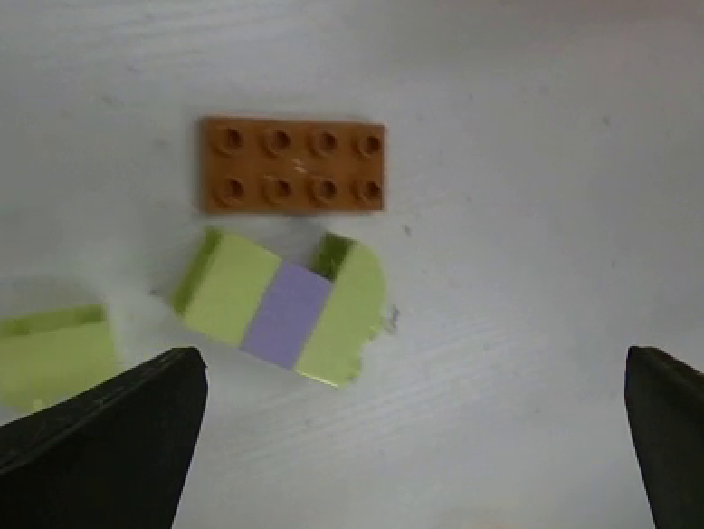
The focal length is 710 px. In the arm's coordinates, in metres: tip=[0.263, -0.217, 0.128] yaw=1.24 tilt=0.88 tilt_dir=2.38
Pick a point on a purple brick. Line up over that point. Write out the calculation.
Purple brick: pixel (294, 301)
Going straight down, the gripper lands at: (297, 310)
Gap right in the picture ≈ -0.001 m
Gap up in the picture ≈ 0.003 m
Picture right, in the arm's axes = (cos(yaw), sin(yaw)) = (cos(1.24), sin(1.24)) = (0.325, 0.946)
Picture up, in the arm's axes = (-sin(yaw), cos(yaw)) = (-0.946, 0.325)
Move = gap right × picture right + gap up × picture up = -0.001 × (0.325, 0.946) + 0.003 × (-0.946, 0.325) = (-0.003, 0.000) m
Goal = tip + move = (0.263, -0.217) + (-0.003, 0.000) = (0.260, -0.217) m
Distance to move = √((-0.003)² + 0.000²) = 0.003 m
Lined up before moving (within 0.02 m)? 0.003 < 0.02, so yes
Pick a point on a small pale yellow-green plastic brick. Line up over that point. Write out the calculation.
Small pale yellow-green plastic brick: pixel (47, 355)
Going straight down, the gripper lands at: (297, 310)
Gap right in the picture ≈ -0.071 m
Gap up in the picture ≈ -0.008 m
Picture right, in the arm's axes = (cos(yaw), sin(yaw)) = (cos(1.24), sin(1.24)) = (0.325, 0.946)
Picture up, in the arm's axes = (-sin(yaw), cos(yaw)) = (-0.946, 0.325)
Move = gap right × picture right + gap up × picture up = -0.071 × (0.325, 0.946) + (-0.008) × (-0.946, 0.325) = (-0.016, -0.070) m
Goal = tip + move = (0.263, -0.217) + (-0.016, -0.070) = (0.247, -0.287) m
Distance to move = √((-0.016)² + (-0.070)²) = 0.072 m
Lined up before moving (within 0.02 m)? 0.072 ≥ 0.02, so no
